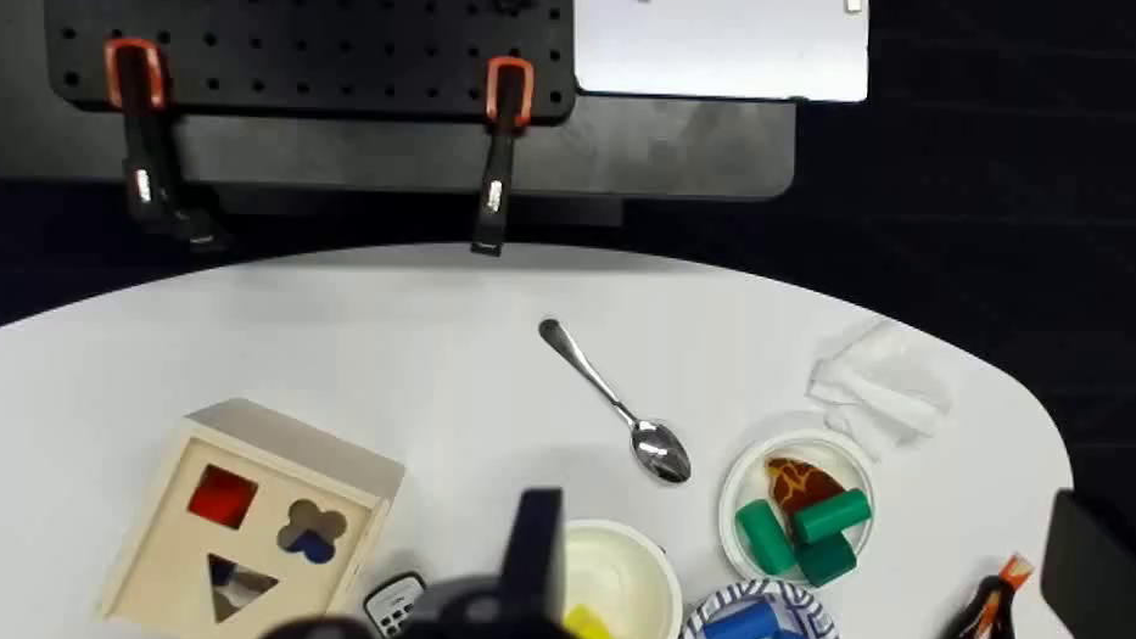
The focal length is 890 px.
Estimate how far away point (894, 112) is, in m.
1.59
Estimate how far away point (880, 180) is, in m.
1.60
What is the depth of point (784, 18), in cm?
59.0
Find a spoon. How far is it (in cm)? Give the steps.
Pixel: (658, 447)
Edges: (558, 321), (682, 482)
Apparent span = √((682 − 558)² + (482 − 321)²) = 203 px
Actual span ≈ 17.5 cm
Depth = focal length × actual span / apparent span = 890 × 17.5 / 203 = 76.7 cm
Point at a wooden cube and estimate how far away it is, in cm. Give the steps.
Pixel: (257, 530)
Edges: (148, 498), (354, 580)
Apparent span = √((354 − 148)² + (580 − 498)²) = 222 px
Actual span ≈ 13.4 cm
Depth = focal length × actual span / apparent span = 890 × 13.4 / 222 = 53.7 cm
